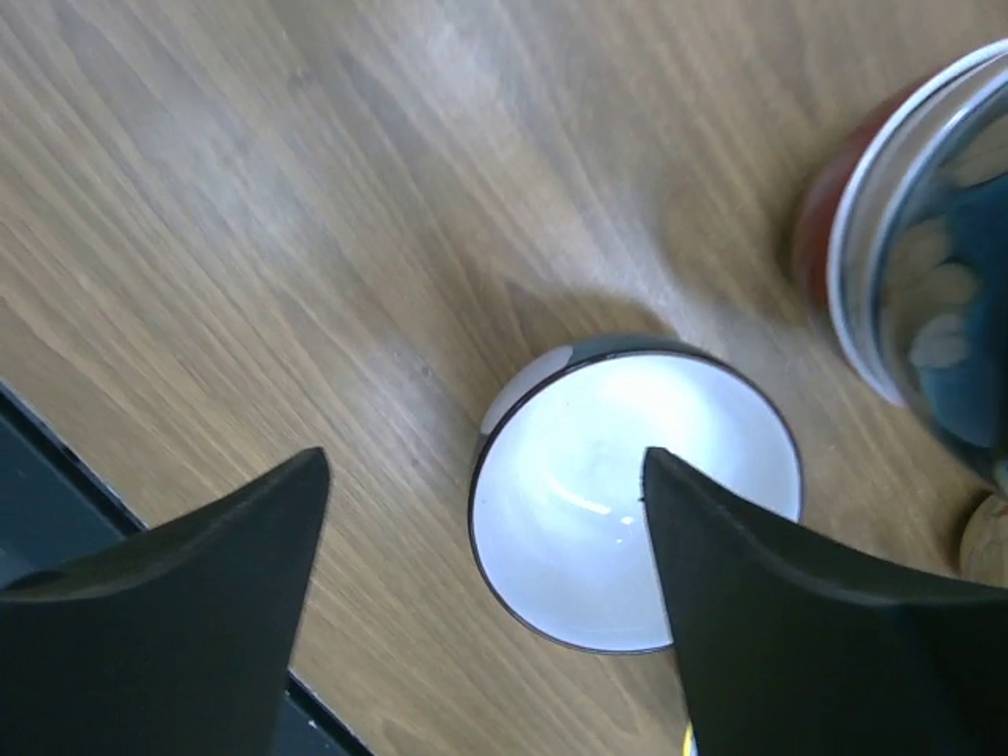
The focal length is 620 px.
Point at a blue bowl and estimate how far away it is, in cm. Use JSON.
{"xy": [930, 268], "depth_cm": 13.9}
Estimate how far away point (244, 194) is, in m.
0.223
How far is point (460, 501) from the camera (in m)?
0.267
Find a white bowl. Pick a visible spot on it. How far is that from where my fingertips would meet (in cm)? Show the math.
Where the fingertips would meet: pixel (482, 463), depth ≈ 14.9 cm
White bowl: pixel (630, 511), depth ≈ 26.4 cm
Forward = object depth - fingertip depth = 26.4 - 14.9 = 11.5 cm
Right of the fingertips ≈ 5.8 cm
Down from the fingertips ≈ 3.6 cm
Total distance = sqrt(forward^2 + right^2 + down^2) = sqrt(11.5^2 + 5.8^2 + 3.6^2) = 13.4 cm
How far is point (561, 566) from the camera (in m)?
0.241
